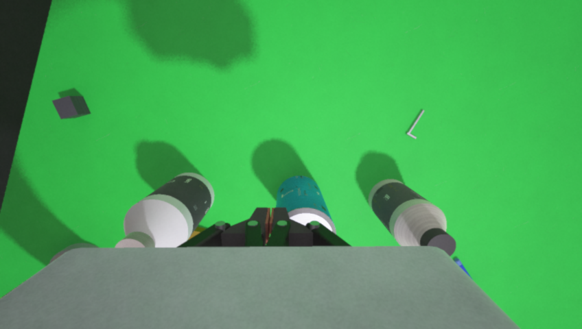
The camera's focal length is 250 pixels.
The estimated depth of pixel (188, 145) from the camera is 34.9 cm.
The image puts the can seen at (304, 201) at a depth of 26.5 cm.
The real-world distance between the bottle seen at (168, 213) and the can seen at (304, 201) is approximately 14.3 cm.
Pixel (68, 89) sits 32.7 cm from the camera.
The range from the camera to the bottle seen at (168, 213) is 25.6 cm.
